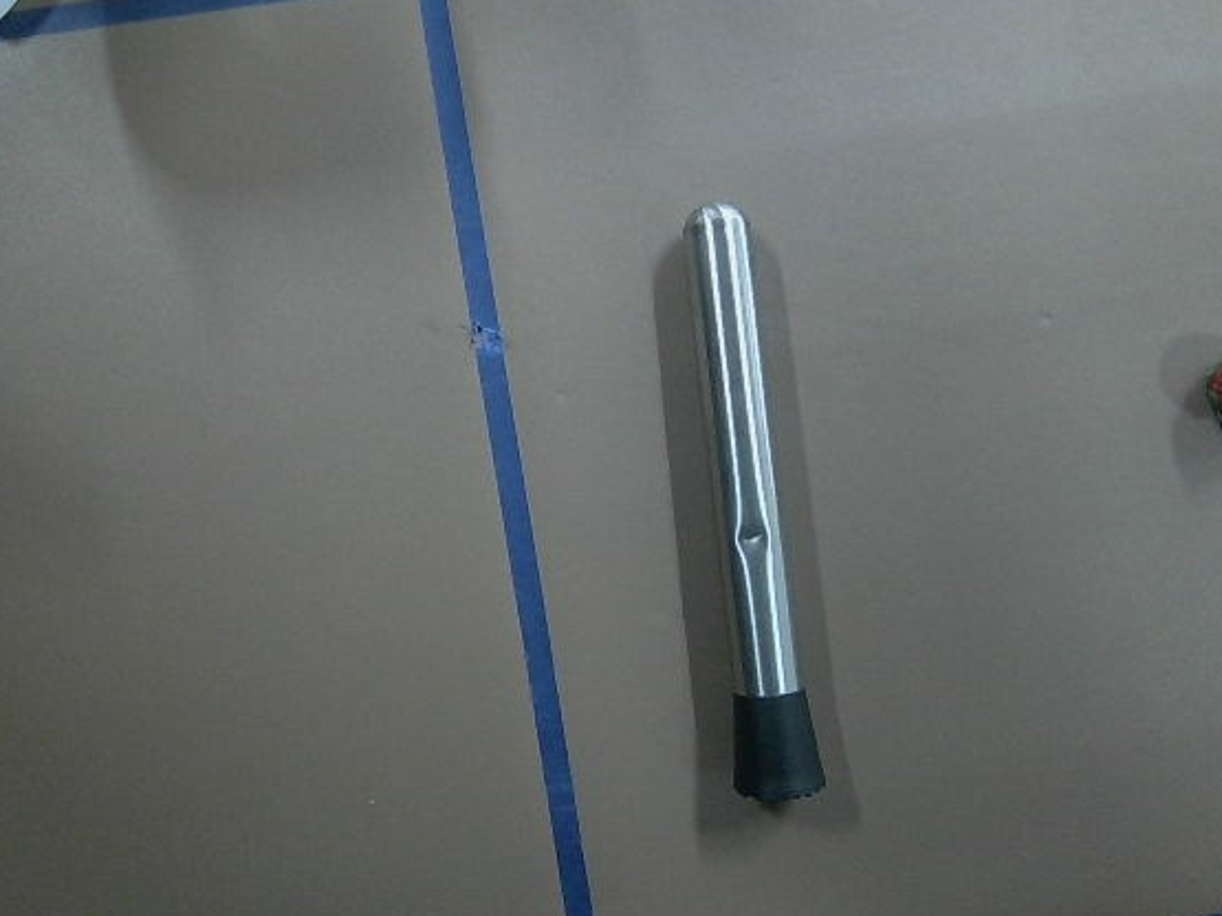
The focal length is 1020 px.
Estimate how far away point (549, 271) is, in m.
0.37
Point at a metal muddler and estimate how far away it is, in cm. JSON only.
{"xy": [776, 749], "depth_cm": 35.3}
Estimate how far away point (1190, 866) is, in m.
0.39
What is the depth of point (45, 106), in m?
0.36
